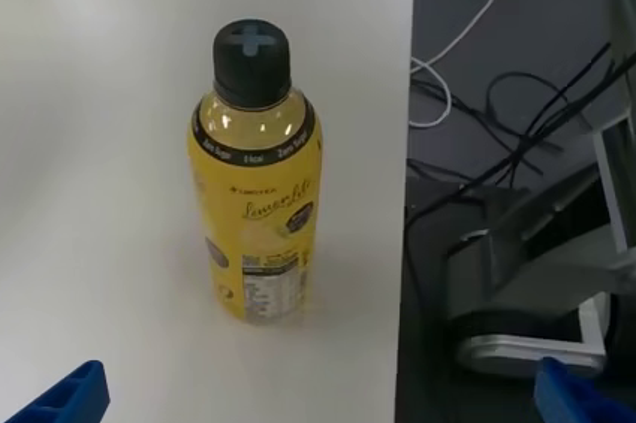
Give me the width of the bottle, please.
The bottle: about 2 in.
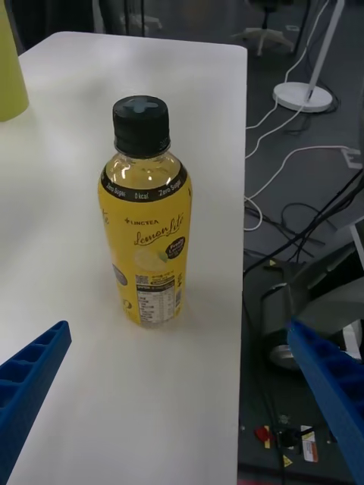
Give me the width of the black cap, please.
The black cap: about 1 in.
